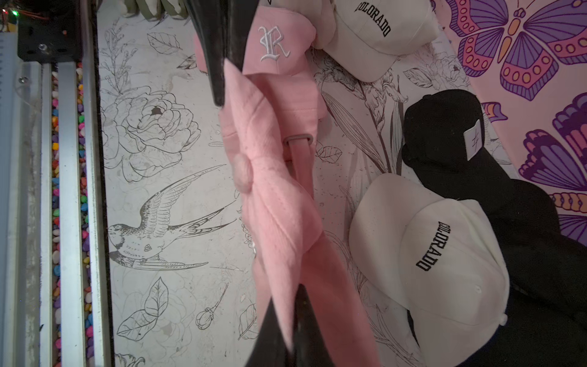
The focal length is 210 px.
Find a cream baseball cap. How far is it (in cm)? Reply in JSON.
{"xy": [382, 28], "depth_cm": 37.9}
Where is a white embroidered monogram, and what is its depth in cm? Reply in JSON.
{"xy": [266, 41], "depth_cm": 29.2}
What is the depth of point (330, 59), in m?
0.403
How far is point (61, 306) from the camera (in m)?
0.234
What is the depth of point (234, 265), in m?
0.278
